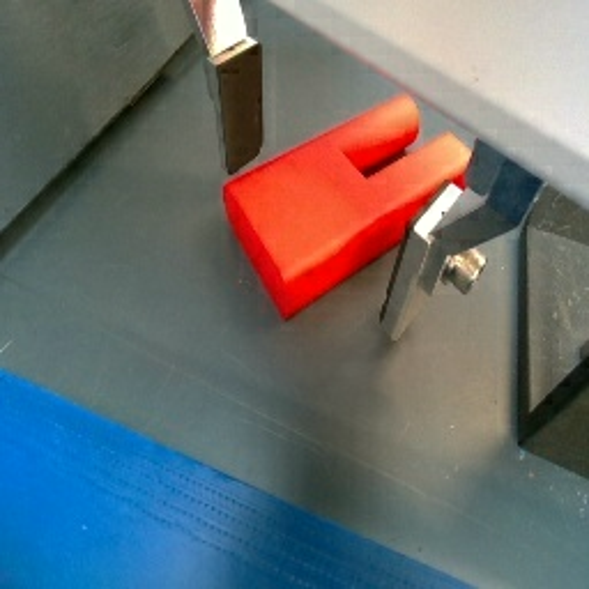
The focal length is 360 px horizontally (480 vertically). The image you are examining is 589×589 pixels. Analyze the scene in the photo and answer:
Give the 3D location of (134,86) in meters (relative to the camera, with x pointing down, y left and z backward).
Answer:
(-0.088, 0.085, -0.199)

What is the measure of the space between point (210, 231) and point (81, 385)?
70 millimetres

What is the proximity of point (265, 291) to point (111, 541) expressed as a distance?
9.5 centimetres

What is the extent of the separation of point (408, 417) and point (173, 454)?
0.085m

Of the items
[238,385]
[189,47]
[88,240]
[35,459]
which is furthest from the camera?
[189,47]

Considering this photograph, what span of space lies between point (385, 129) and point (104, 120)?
0.468 ft

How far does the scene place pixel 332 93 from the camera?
0.216 meters

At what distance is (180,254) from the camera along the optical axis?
0.156m

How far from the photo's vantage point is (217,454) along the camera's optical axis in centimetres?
11.7

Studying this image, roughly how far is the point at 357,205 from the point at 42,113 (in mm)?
148

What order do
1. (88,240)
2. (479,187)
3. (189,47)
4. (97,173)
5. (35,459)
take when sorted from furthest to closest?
(189,47), (97,173), (88,240), (479,187), (35,459)

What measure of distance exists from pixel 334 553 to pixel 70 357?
11.6 centimetres

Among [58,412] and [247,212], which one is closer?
[58,412]

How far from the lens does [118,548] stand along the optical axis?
60 mm

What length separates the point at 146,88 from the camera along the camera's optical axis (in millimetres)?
209

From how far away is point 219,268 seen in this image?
15.3 cm

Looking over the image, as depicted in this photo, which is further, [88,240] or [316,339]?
[88,240]

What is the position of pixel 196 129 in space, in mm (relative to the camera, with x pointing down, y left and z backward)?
(-69, 50, -198)

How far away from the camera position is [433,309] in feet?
0.472

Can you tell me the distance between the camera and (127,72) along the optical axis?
0.197m

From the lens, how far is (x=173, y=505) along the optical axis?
0.207 feet

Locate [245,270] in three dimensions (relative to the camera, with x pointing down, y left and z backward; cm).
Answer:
(-0.8, 1.8, -15.3)

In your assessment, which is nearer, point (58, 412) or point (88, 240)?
point (58, 412)
